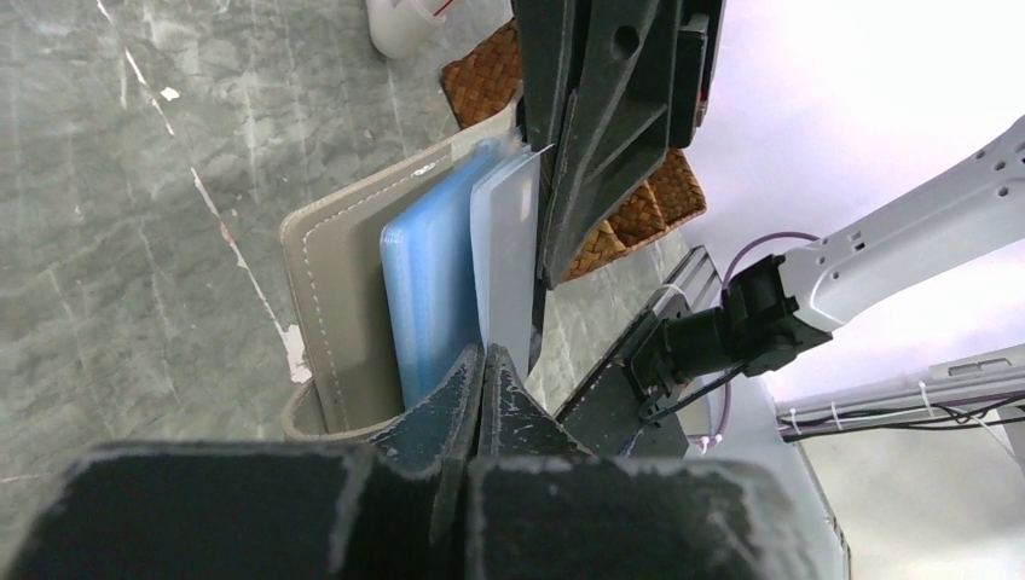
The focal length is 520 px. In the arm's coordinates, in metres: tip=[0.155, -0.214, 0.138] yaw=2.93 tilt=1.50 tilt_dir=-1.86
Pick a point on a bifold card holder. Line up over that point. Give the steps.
Bifold card holder: at (347, 404)
Going straight down, the gripper lands at: (273, 441)
Gap right in the picture ≈ -0.031 m (as if seen from straight overhead; perspective puts the point's pixel right of the landing spot)
Gap up in the picture ≈ -0.019 m (as if seen from straight overhead; perspective puts the point's pixel above the landing spot)
Picture right, in the arm's axes = (cos(yaw), sin(yaw)) = (cos(2.93), sin(2.93)) = (-0.978, 0.210)
Picture up, in the arm's axes = (-sin(yaw), cos(yaw)) = (-0.210, -0.978)
Move = gap right × picture right + gap up × picture up = -0.031 × (-0.978, 0.210) + (-0.019) × (-0.210, -0.978) = (0.034, 0.012) m
New position = tip + move = (0.155, -0.214) + (0.034, 0.012) = (0.189, -0.202) m
Length of the move = √(0.034² + 0.012²) = 0.036 m
Lined up before moving (within 0.02 m)? 0.036 ≥ 0.02, so no
